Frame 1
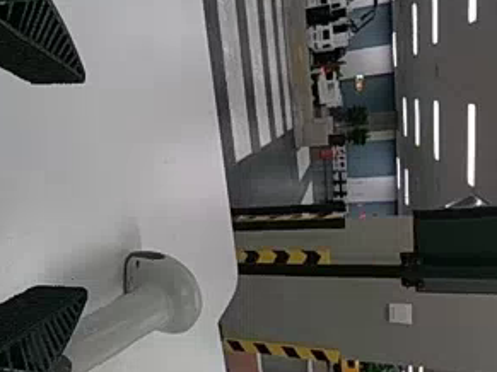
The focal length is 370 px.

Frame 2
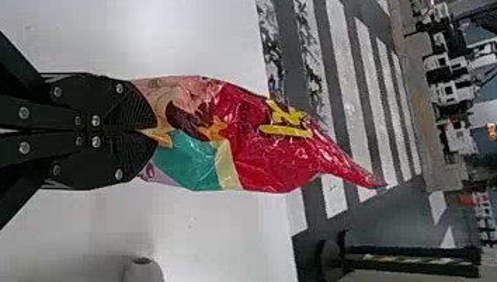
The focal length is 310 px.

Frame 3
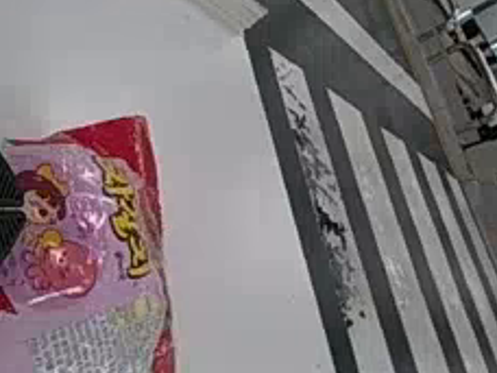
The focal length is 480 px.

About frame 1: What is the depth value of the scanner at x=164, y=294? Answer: About 0.29 m from the camera.
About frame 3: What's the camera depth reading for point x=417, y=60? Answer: It's 6.78 m away.
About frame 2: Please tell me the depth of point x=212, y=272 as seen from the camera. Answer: Maybe 0.40 m.
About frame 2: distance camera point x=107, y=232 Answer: Estimated at 0.31 m.
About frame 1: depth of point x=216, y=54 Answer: Its depth is about 2.85 m.
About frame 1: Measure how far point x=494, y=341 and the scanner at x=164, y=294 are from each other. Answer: 2.42 m or so.
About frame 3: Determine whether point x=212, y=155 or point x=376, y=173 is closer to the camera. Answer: Point x=212, y=155 is closer to the camera.
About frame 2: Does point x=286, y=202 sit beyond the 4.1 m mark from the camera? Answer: No.
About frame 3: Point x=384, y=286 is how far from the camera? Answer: The camera is 2.86 m from point x=384, y=286.
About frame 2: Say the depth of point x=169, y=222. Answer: Maybe 0.36 m.
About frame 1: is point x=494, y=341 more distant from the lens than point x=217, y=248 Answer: Yes.
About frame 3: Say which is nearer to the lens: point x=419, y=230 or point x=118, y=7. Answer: point x=118, y=7
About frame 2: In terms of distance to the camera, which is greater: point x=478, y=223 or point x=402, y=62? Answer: Point x=478, y=223 is the more distant one.
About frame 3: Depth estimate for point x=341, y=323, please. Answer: I'd estimate 2.25 m.
